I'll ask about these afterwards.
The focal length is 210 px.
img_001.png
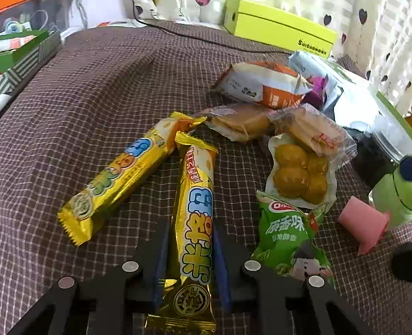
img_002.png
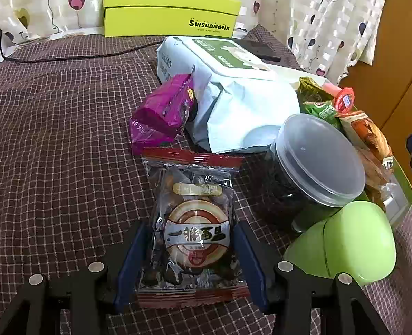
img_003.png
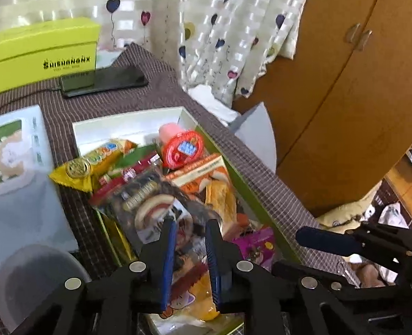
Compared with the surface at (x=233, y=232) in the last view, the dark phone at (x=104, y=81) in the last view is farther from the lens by 0.16 metres.
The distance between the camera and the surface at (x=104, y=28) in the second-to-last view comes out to 0.29 metres.
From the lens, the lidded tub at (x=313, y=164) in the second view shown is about 0.11 metres away.
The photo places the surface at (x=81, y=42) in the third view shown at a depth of 0.28 metres.
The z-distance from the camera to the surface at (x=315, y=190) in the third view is 0.89 metres.
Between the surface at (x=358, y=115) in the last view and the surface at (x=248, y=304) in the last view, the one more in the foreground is the surface at (x=248, y=304) in the last view.
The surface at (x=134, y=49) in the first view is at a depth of 0.28 metres.
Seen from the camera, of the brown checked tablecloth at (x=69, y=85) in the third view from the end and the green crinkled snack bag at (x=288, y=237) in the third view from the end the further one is the brown checked tablecloth.
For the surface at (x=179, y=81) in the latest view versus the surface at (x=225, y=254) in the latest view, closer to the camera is the surface at (x=225, y=254) in the latest view.
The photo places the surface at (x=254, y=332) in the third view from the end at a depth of 0.05 metres.
